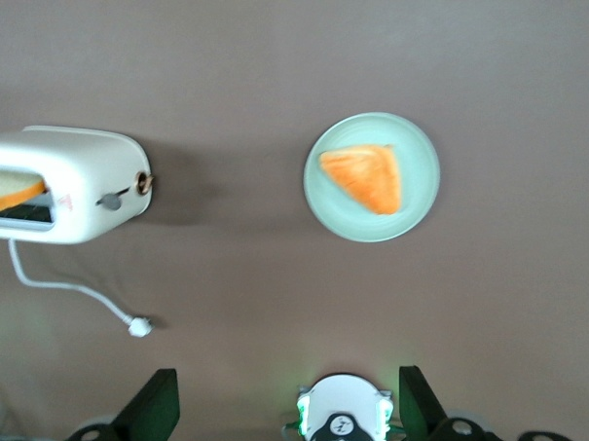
From the gripper's fingertips, is the toaster at x=83, y=186 at most 600 millimetres away in a straight line?
[A] Yes
[B] No
A

State whether the fingertips appear to the right or left of the button at x=110, y=202 in the image.
[A] right
[B] left
A

